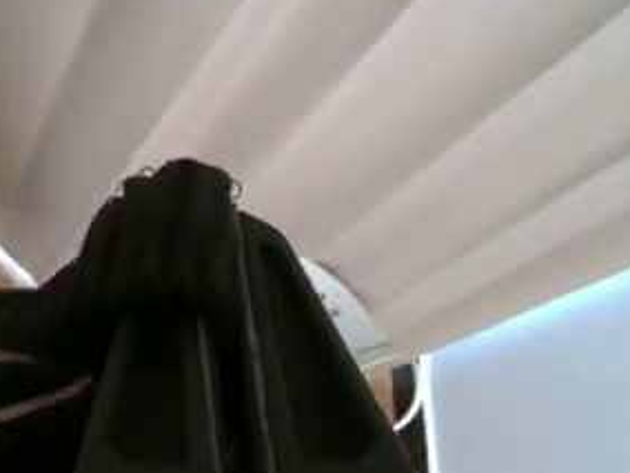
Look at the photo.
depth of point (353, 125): 89.6 cm
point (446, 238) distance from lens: 115.6 cm
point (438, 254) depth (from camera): 120.8 cm
